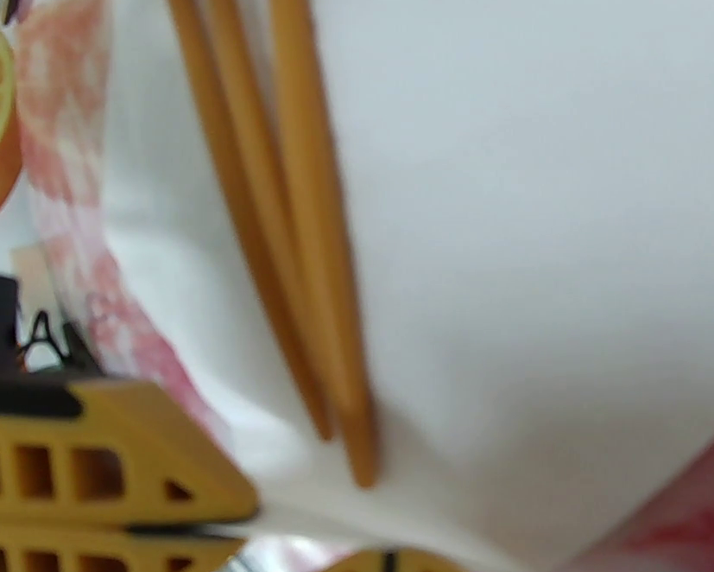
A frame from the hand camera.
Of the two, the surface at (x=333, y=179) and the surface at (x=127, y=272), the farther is the surface at (x=127, y=272).
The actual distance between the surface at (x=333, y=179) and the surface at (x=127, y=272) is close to 152 mm.
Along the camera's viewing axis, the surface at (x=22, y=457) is 85 mm out.
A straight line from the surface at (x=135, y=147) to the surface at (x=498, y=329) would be 148 mm long.
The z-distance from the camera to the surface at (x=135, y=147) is 180 mm.
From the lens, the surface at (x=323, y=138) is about 95 mm away.
